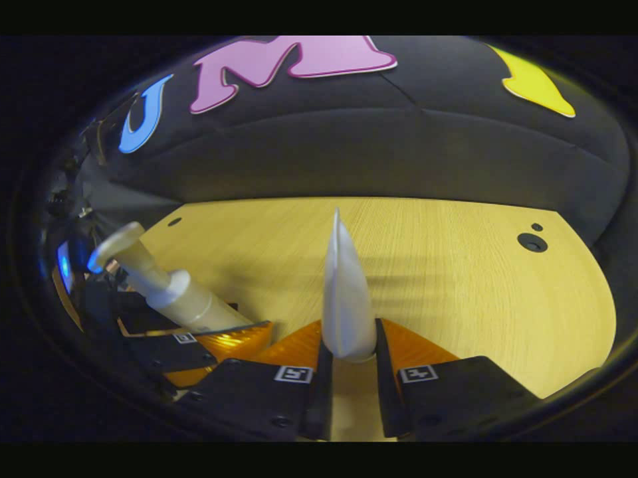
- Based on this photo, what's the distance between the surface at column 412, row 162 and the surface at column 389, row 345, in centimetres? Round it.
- 31cm
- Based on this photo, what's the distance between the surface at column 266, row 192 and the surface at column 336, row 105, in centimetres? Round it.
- 29cm
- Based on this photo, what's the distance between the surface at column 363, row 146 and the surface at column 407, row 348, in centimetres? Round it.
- 32cm
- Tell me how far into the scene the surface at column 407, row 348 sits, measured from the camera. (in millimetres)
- 85mm
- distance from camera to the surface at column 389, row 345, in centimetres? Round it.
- 9cm
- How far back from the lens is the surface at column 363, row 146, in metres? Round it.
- 0.29m
